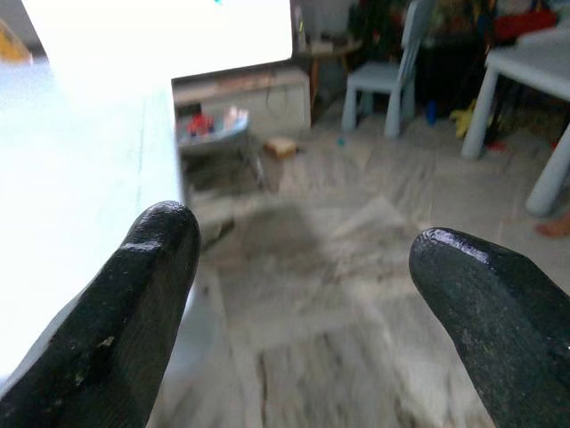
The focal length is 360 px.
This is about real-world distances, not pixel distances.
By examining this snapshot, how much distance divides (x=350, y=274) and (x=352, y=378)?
33.8 cm

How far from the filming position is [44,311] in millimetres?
215

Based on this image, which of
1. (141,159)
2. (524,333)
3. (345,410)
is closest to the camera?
(524,333)

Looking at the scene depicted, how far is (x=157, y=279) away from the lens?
0.070 m

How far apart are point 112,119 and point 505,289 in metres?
0.522

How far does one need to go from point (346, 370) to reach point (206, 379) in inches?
14.04

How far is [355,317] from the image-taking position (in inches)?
40.18

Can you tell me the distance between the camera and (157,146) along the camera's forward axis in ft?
1.318

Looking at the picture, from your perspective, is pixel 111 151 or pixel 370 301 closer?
pixel 111 151

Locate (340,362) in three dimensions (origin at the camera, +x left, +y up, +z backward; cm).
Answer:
(-14.2, -37.7, -92.4)

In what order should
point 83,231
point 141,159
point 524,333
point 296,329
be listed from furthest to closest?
1. point 296,329
2. point 141,159
3. point 83,231
4. point 524,333

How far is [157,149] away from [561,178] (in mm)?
1343

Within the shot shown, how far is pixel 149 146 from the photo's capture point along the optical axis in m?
0.405

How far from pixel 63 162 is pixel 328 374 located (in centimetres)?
77.1

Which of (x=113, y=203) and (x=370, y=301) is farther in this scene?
(x=370, y=301)

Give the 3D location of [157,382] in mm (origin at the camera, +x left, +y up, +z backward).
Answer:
(27, -35, -75)

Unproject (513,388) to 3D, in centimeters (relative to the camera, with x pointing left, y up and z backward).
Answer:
(-4.2, -3.2, -6.6)

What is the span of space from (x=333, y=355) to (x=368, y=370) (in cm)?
9.4

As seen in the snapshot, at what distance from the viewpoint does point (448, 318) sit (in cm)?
8.8

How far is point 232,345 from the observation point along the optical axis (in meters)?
0.984

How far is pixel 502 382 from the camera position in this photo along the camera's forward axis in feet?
0.225

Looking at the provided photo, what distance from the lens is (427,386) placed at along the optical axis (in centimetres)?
86.5

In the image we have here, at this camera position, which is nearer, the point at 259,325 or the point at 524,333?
the point at 524,333
